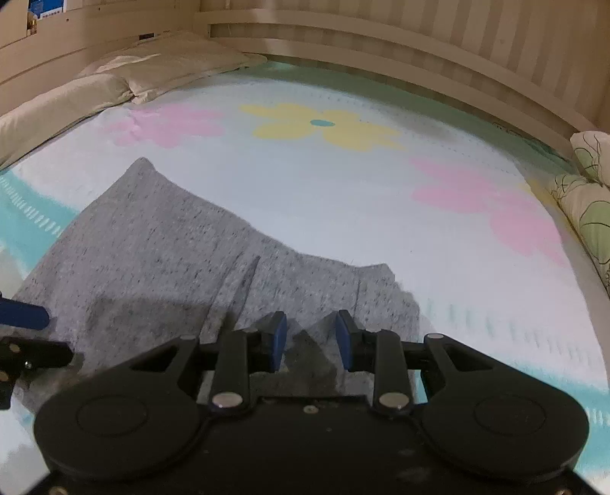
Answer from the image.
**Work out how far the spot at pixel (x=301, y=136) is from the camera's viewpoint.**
46.2 cm

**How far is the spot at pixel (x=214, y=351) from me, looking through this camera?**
8.3 cm

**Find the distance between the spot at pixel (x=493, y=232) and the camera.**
33.5 cm

